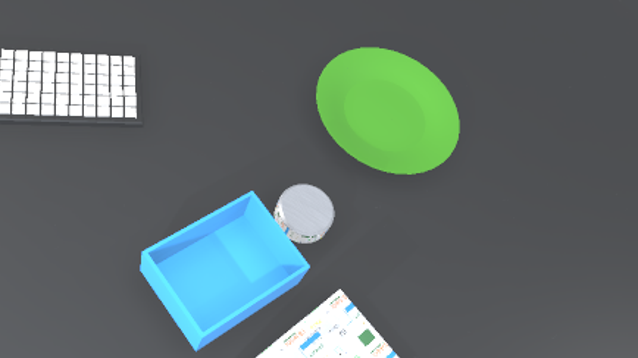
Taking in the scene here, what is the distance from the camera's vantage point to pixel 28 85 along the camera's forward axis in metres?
0.889

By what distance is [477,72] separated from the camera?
118.9 centimetres

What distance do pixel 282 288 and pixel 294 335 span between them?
6.6cm

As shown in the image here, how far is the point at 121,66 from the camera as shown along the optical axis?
95.0 cm

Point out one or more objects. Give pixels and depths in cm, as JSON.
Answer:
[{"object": "plate", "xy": [387, 110], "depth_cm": 107.4}, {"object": "can", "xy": [305, 213], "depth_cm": 89.3}, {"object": "bin", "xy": [222, 269], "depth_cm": 84.9}]

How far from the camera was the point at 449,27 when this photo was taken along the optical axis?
1.229 meters

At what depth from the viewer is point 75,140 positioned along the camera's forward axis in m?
0.887

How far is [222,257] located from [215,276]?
0.100ft

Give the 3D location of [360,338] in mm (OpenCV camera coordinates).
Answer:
(58, 221, 843)

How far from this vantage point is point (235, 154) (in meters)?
0.950

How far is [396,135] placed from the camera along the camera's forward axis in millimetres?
1053

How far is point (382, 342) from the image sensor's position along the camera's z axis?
849 mm

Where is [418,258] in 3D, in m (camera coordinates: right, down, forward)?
(0.153, 0.125, 0.950)
